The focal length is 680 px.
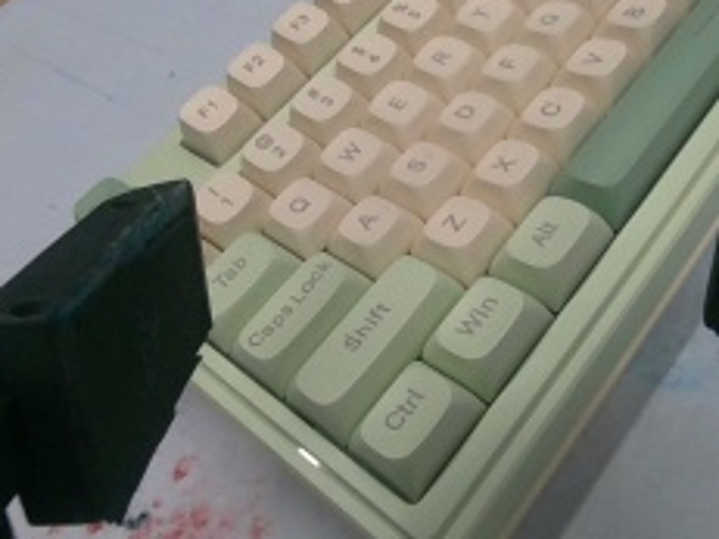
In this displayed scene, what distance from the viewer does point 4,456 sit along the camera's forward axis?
0.240ft

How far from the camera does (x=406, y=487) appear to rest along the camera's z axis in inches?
4.89

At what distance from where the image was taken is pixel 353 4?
0.656 ft

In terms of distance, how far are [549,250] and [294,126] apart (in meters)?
0.082

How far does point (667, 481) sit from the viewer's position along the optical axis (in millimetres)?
129

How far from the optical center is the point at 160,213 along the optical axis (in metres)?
0.096

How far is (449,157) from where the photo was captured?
15.8cm

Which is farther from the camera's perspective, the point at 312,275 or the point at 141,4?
the point at 141,4

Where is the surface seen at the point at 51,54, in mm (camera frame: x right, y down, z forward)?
(-145, -102, 333)

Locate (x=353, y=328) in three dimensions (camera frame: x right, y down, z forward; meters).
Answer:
(-0.001, 0.012, 0.141)

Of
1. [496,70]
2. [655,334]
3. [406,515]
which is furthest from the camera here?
[496,70]

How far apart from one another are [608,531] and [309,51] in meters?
0.147

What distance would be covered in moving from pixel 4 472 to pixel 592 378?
0.336 feet

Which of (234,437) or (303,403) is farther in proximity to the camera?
(234,437)

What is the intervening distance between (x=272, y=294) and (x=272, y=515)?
50 mm

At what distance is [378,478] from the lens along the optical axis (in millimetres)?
129

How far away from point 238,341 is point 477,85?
0.287ft

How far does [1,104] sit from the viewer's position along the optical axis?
321mm

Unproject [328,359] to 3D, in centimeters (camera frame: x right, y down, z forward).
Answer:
(-0.6, 1.8, 13.9)

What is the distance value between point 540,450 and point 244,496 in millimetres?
73

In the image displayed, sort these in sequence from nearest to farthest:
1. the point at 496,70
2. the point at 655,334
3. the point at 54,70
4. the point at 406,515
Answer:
1. the point at 406,515
2. the point at 655,334
3. the point at 496,70
4. the point at 54,70

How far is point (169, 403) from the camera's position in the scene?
94 millimetres
